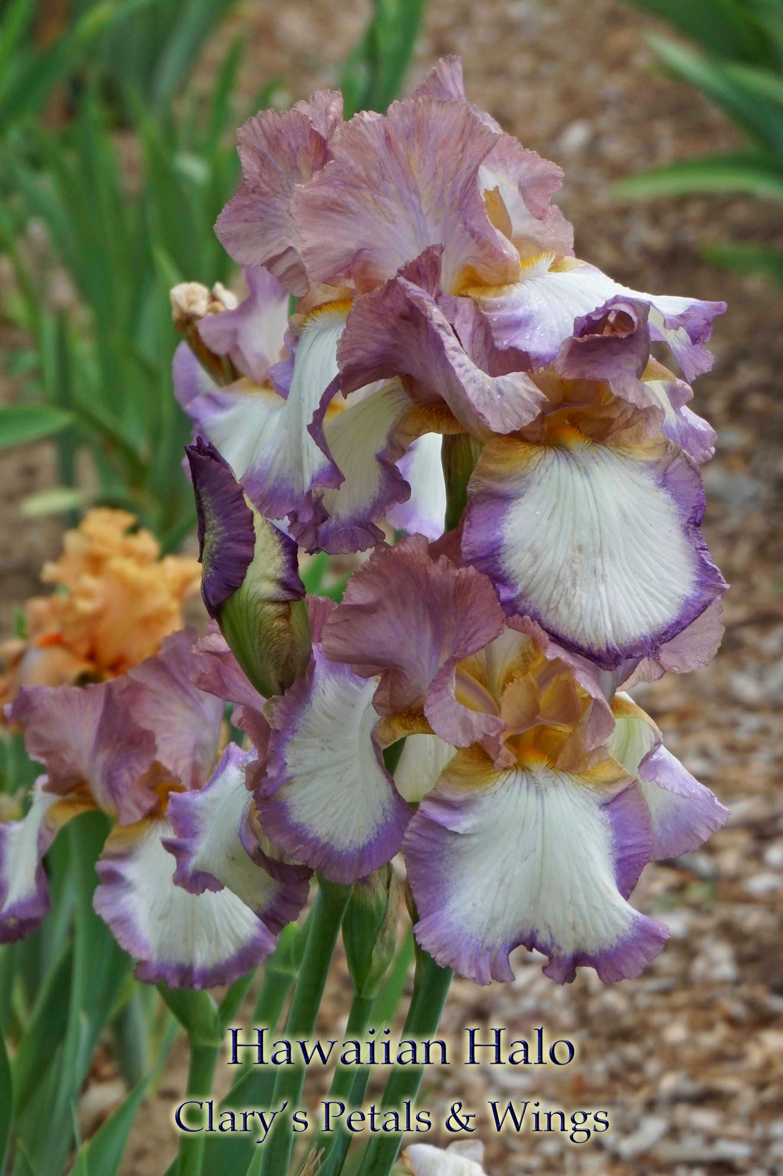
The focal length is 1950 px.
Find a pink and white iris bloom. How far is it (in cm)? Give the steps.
Position in the image: (469, 772)
Endpoints: (215, 635), (662, 927)
Size in the image = √((662 - 215)² + (927 - 635)²) = 534 px
True size ≈ 14.7 cm
Depth = focal length × true size / size in the image = 1950 × 14.7 / 534 = 53.7 cm
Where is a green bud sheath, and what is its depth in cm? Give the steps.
Position in the image: (248, 576)
Endpoints: (199, 437), (286, 687)
Size in the image = √((286 - 199)² + (687 - 437)²) = 265 px
True size ≈ 7.5 cm
Depth = focal length × true size / size in the image = 1950 × 7.5 / 265 = 55.2 cm
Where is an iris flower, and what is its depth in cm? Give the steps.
Position in the image: (466, 360)
Endpoints: (254, 120), (701, 642)
Size in the image = √((701 - 254)² + (642 - 120)²) = 687 px
True size ≈ 18.7 cm
Depth = focal length × true size / size in the image = 1950 × 18.7 / 687 = 53.1 cm
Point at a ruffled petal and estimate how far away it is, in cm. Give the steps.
Position in the image: (591, 540)
Endpoints: (474, 474), (707, 606)
Size in the image = √((707 - 474)² + (606 - 474)²) = 268 px
True size ≈ 7.1 cm
Depth = focal length × true size / size in the image = 1950 × 7.1 / 268 = 51.7 cm
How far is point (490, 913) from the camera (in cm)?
51.6
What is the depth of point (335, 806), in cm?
54.0
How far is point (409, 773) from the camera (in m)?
0.570
